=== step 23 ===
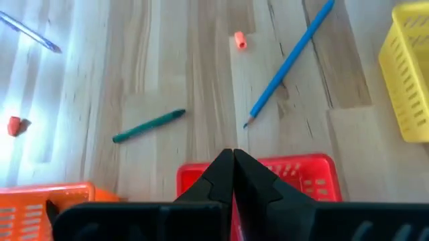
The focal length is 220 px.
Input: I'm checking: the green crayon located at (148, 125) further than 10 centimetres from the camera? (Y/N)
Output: Y
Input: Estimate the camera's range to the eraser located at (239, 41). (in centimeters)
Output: Roughly 24.7 centimetres
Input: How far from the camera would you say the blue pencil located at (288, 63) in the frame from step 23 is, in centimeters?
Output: Roughly 22.9 centimetres
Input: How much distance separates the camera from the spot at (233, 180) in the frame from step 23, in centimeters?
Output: Roughly 7.5 centimetres
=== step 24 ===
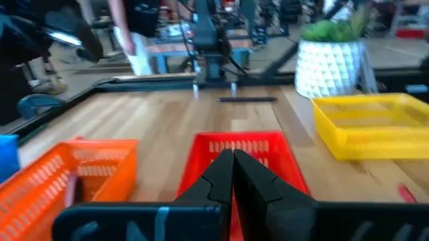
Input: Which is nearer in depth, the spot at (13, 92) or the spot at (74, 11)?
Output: The spot at (74, 11)
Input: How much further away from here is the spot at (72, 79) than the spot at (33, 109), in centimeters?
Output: Roughly 341.7 centimetres
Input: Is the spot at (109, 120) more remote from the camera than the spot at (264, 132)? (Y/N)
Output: Y
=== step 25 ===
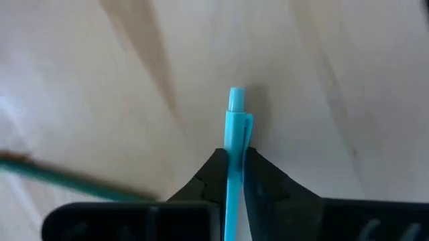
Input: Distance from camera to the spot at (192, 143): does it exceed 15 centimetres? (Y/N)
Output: N
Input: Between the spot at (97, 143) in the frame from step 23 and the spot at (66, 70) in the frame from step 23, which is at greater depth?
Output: The spot at (66, 70) in the frame from step 23
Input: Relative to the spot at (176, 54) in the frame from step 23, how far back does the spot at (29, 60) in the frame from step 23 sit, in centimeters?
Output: Roughly 4.5 centimetres
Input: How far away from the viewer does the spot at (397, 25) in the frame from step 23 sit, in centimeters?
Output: Roughly 16.9 centimetres
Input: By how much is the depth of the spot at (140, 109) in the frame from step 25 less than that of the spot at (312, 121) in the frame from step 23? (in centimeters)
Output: 10.2 centimetres
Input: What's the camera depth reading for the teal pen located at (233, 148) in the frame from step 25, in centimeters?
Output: Roughly 10.3 centimetres
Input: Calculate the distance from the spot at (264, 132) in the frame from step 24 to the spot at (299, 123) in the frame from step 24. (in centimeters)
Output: Roughly 16.2 centimetres
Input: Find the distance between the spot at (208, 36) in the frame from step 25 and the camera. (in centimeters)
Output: Roughly 10.0 centimetres
